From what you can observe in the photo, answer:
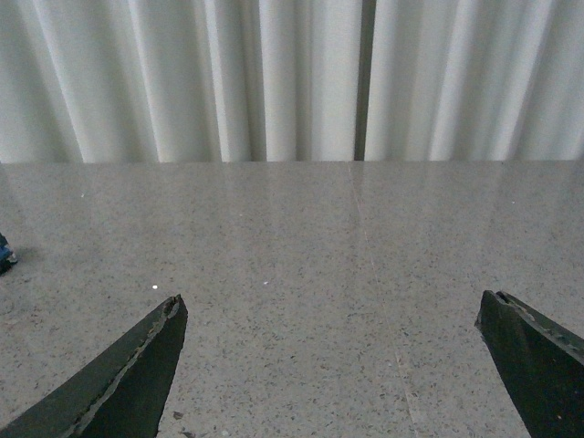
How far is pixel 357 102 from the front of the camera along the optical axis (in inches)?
25.09

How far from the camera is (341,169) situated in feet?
2.031

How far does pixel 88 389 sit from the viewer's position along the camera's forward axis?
0.213ft

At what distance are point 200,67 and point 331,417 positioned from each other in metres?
0.590

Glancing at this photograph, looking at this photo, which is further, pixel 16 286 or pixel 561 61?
pixel 561 61

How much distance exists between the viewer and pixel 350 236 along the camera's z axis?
43.4cm

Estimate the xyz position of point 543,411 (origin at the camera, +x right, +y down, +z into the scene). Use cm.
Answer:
(5.5, 4.1, 7.9)

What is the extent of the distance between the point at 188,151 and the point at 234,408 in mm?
538

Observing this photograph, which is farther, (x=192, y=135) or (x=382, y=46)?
(x=192, y=135)

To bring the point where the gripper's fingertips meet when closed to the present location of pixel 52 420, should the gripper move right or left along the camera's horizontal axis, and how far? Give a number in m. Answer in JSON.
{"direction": "left", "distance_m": 0.047}

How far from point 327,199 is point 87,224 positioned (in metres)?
0.322

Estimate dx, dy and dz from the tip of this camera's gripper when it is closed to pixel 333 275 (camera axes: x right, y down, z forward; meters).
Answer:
(0.034, 0.030, 0.270)

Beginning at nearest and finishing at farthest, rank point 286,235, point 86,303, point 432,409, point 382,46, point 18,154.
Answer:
point 432,409
point 86,303
point 286,235
point 382,46
point 18,154

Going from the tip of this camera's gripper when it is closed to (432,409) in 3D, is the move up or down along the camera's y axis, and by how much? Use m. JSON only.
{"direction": "down", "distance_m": 0.103}

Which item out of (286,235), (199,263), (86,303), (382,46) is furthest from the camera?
(382,46)

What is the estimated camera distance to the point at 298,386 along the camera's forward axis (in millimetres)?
260

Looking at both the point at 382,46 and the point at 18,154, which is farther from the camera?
the point at 18,154

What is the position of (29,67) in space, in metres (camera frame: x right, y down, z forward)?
(-0.450, -0.267, 0.617)

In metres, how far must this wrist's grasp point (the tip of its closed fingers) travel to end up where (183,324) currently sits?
0.038

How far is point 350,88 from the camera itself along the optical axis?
611mm

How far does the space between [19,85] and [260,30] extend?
0.427 metres

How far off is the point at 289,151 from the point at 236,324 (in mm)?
426

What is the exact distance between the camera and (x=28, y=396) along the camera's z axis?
0.839 ft

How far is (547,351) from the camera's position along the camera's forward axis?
7.6cm

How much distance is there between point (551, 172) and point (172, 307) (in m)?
0.701

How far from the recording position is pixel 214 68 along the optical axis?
59.7 cm

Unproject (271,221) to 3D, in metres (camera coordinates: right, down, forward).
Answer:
(-0.027, -0.003, 0.467)
